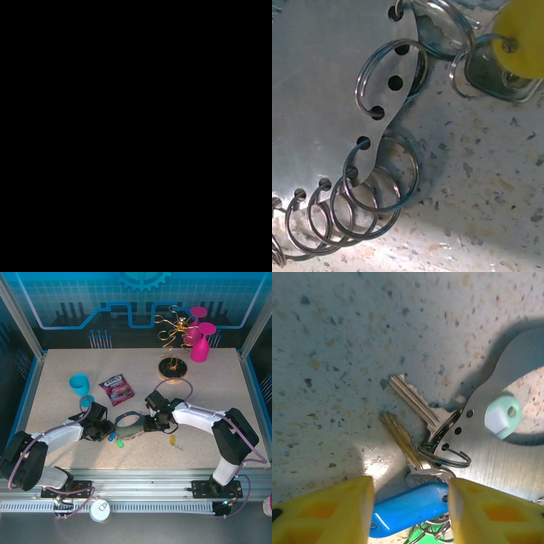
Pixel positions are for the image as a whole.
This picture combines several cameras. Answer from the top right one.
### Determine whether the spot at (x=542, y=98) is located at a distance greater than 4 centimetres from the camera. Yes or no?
yes

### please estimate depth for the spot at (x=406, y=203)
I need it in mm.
117 millimetres

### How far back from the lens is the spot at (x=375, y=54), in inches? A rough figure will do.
4 inches

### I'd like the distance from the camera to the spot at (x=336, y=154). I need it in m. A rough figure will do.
0.12 metres

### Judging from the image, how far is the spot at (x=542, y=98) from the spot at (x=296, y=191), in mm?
79 millimetres

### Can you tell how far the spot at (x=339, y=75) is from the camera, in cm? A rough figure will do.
11 centimetres

